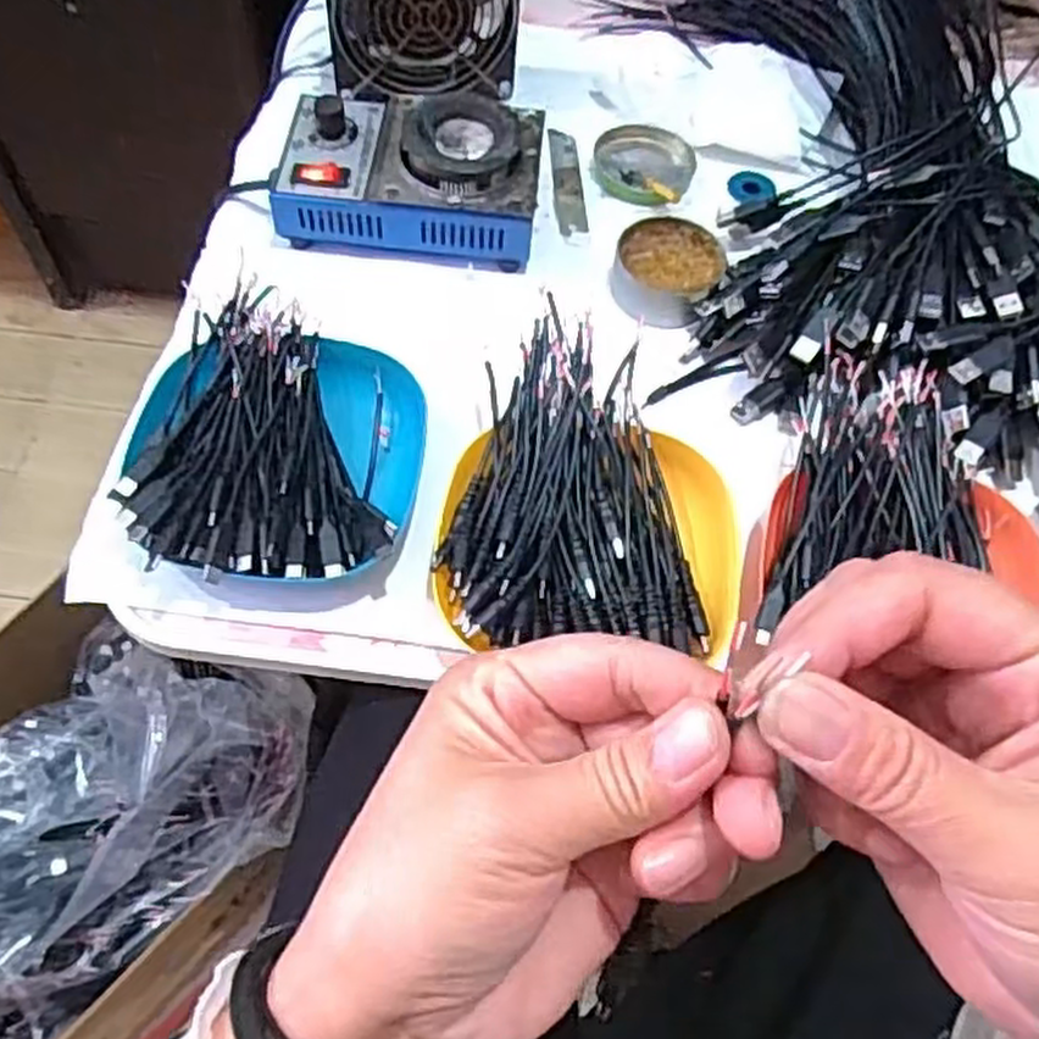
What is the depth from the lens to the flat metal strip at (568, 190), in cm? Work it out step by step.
Edge pixels: (554, 128), (570, 239)
Physical size across the view ≈ 7.1 cm
Size in the image = √((570 - 554)² + (239 - 128)²) = 112 px
Focal length ≈ 940 px
Distance from the camera = focal length · physical size / size in the image = 940 · 7.1 / 112 = 59.6 cm
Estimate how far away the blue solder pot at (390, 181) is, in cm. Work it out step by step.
Edge pixels: (271, 176), (536, 209)
Physical size across the view ≈ 15.7 cm
Size in the image = √((536 - 271)² + (209 - 176)²) = 267 px
Distance from the camera = focal length · physical size / size in the image = 940 · 15.7 / 267 = 55.3 cm
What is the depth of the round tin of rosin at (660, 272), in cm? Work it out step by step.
Edge pixels: (610, 270), (726, 269)
Physical size across the view ≈ 6.9 cm
Size in the image = √((726 - 610)² + (270 - 269)²) = 116 px
Distance from the camera = focal length · physical size / size in the image = 940 · 6.9 / 116 = 55.9 cm
